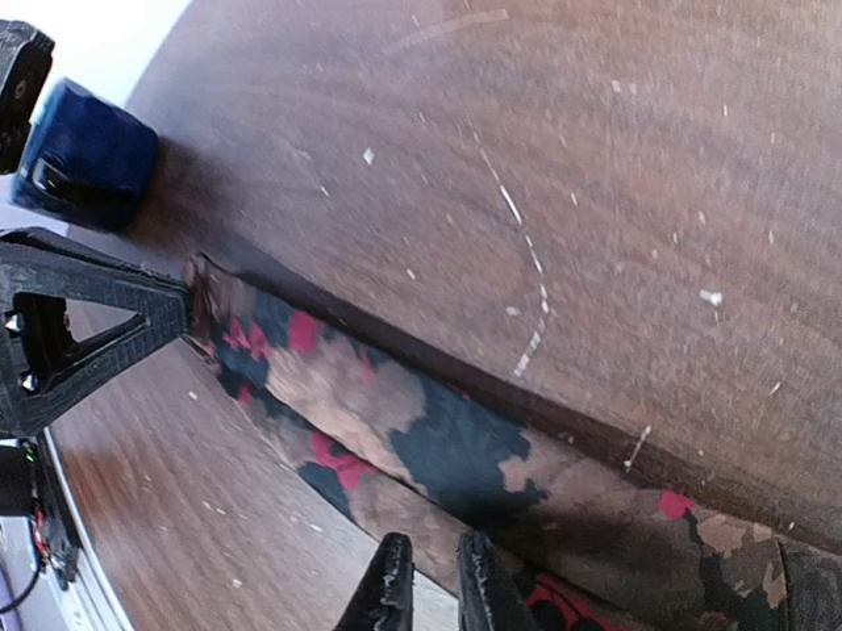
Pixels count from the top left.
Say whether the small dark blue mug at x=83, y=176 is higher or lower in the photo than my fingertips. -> The small dark blue mug at x=83, y=176 is higher in the photo.
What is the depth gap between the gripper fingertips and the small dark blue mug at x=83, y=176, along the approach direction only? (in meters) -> The small dark blue mug at x=83, y=176 is 0.150 meters ahead.
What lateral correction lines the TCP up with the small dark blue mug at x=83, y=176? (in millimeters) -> Looks like 201 millimeters left.
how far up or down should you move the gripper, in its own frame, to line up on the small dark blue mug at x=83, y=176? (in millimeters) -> In the gripper frame, the vertical correction needed to align with the small dark blue mug at x=83, y=176 is 81 millimeters up.
